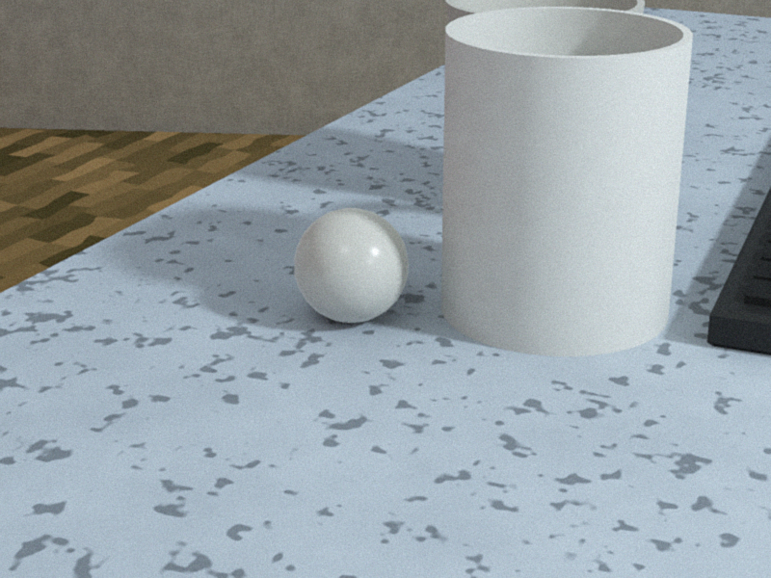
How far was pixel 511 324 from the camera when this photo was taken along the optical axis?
449mm

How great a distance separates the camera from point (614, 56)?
41.2 centimetres

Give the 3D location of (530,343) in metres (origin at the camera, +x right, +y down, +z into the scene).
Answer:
(0.048, 0.018, 0.449)

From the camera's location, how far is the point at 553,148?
42.2 cm

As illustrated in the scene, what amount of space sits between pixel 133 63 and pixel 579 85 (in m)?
3.226

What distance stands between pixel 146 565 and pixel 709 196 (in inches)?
13.83

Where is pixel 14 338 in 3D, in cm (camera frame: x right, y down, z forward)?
(-12.7, 1.7, 46.3)

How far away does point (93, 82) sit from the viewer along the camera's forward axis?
3.546 m

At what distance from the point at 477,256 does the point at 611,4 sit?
0.628ft

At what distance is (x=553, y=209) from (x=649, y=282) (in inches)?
1.81

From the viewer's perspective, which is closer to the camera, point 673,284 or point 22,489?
point 22,489

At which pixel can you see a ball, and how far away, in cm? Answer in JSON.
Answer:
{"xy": [351, 265], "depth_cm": 45.1}

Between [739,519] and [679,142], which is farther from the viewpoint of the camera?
[679,142]

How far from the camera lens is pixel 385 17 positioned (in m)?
3.410

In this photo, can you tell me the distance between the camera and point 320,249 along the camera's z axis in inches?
17.88

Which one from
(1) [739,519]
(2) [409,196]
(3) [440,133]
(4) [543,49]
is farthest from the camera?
(3) [440,133]

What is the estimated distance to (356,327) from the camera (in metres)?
0.471

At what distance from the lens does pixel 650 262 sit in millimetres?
447
